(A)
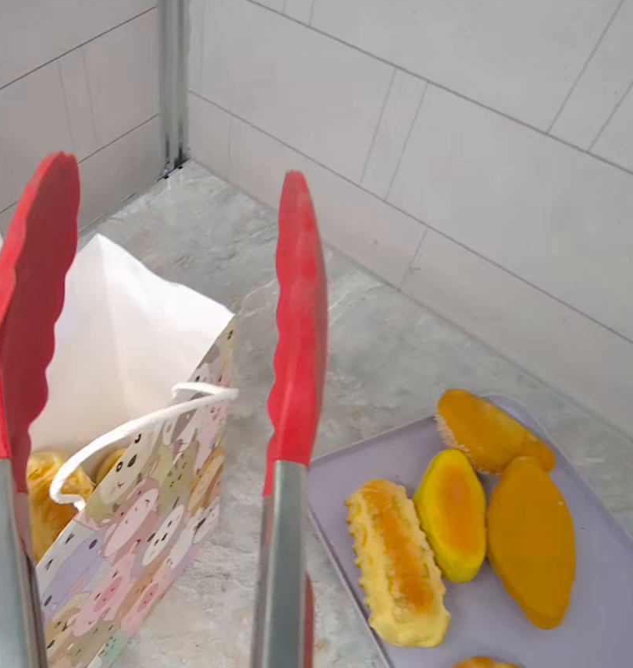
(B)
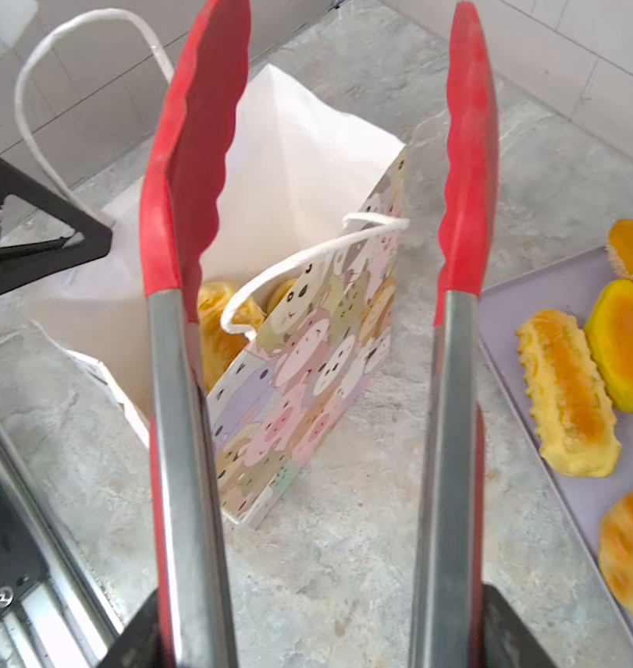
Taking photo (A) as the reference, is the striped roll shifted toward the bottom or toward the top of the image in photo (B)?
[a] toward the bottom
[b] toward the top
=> b
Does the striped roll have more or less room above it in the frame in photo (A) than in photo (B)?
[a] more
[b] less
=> a
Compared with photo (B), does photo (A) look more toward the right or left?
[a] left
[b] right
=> b
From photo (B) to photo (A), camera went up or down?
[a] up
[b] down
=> a
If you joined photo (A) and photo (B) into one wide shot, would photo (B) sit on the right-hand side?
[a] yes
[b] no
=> b
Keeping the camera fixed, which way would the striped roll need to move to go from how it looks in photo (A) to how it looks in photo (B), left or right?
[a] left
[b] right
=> b
